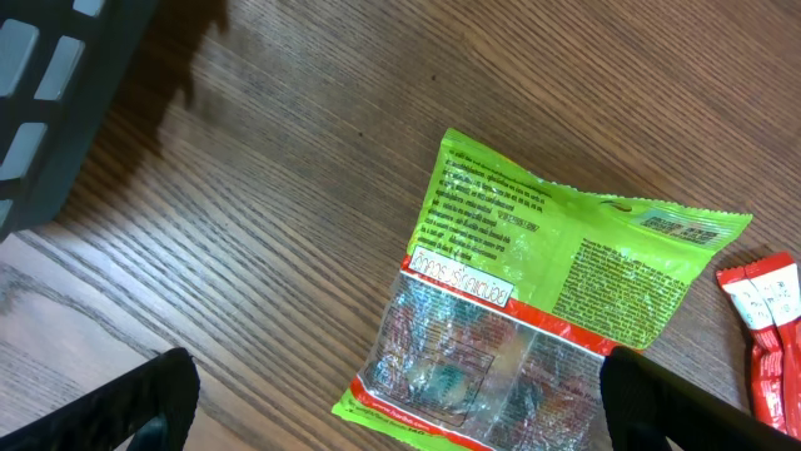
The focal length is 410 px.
How far should the hand move laterally to line up with the red packet located at (x=771, y=273)? I need it in centimeters. Use a full sentence.
Answer:
The left-right offset of the red packet located at (x=771, y=273) with respect to the end effector is 18.7 centimeters right.
How far in front of the end effector tip, along its axis, is the red packet located at (x=771, y=273)? I need it in centimeters. Use a full sentence.
Answer:
Ignoring sideways offset, the red packet located at (x=771, y=273) is ahead of the fingertips along the approach axis by 10.1 centimeters.
